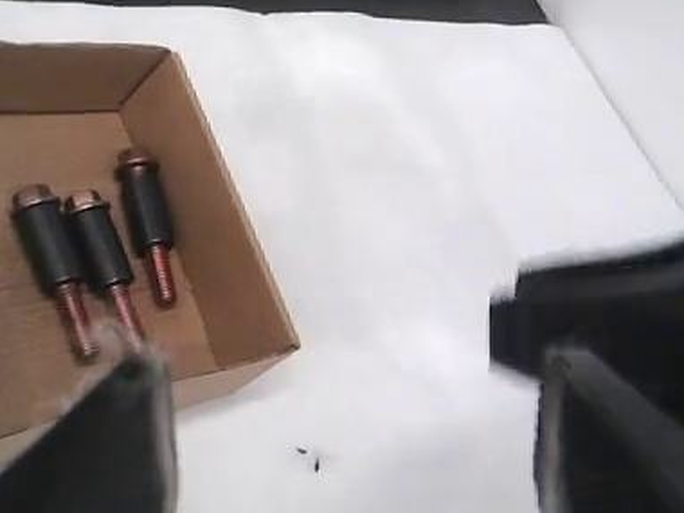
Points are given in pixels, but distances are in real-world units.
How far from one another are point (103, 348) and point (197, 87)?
0.161 meters

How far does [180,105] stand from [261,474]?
0.164 m

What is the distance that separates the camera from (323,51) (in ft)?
1.793

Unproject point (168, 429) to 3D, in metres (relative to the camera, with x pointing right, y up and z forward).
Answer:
(-0.019, -0.018, 0.098)

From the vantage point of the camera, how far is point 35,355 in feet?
1.144

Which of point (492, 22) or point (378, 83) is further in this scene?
point (492, 22)

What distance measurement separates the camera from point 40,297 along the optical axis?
1.182ft

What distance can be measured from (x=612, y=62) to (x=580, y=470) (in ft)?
2.341

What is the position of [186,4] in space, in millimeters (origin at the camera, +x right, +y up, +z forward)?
(-88, 143, 493)

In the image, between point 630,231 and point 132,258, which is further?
point 630,231

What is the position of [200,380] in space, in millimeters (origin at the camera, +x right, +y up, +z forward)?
(-53, -47, 343)

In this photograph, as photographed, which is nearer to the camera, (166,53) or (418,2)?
(166,53)

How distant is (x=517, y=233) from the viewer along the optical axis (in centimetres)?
58.7

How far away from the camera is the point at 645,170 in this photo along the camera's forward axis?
0.740 meters

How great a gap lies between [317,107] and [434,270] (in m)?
0.118

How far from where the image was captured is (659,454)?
89 mm

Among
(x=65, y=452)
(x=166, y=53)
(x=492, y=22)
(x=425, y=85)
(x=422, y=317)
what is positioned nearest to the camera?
(x=65, y=452)

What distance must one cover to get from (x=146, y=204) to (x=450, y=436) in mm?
195

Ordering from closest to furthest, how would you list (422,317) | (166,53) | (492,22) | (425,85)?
(166,53) < (422,317) < (425,85) < (492,22)

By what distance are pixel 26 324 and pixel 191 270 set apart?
7.9 centimetres

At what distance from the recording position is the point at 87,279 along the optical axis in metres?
0.372

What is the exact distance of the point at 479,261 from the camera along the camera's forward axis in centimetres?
54.7

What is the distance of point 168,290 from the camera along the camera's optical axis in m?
0.393
